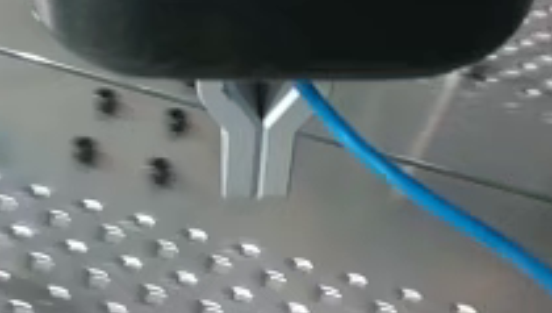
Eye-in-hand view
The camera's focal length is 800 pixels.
| sensor-to-point at [156, 269] distance | 27.8cm |
| the point at [151, 138] depth | 32.0cm |
| depth gap the point at [35, 130] vs the point at [82, 301] | 4.6cm |
| the point at [69, 93] distance to camera | 32.7cm |
| camera-to-point at [80, 161] distance | 30.3cm |
